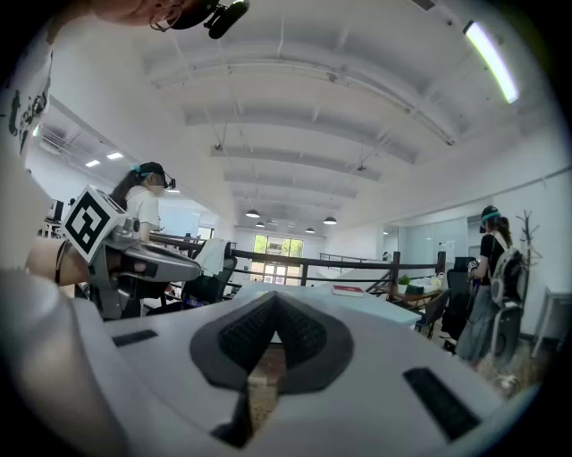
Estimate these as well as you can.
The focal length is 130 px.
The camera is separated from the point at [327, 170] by 445.1 centimetres.
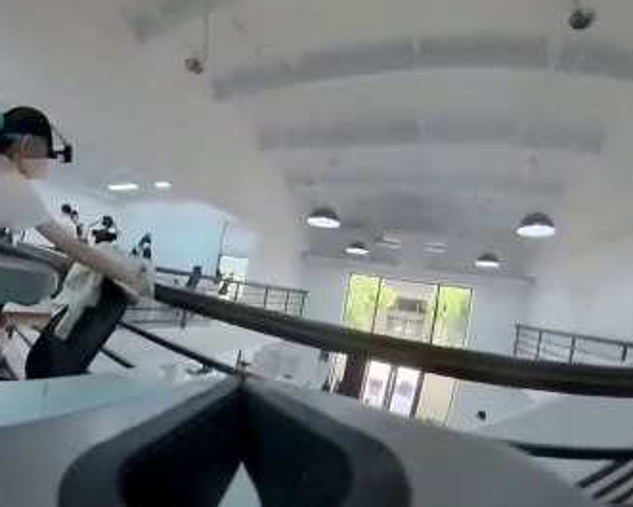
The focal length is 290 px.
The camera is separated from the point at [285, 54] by 321.8 centimetres.
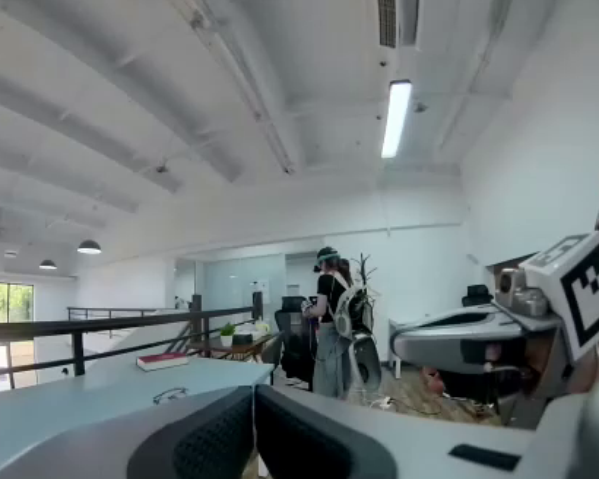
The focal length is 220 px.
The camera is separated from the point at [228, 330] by 180.2 centimetres.
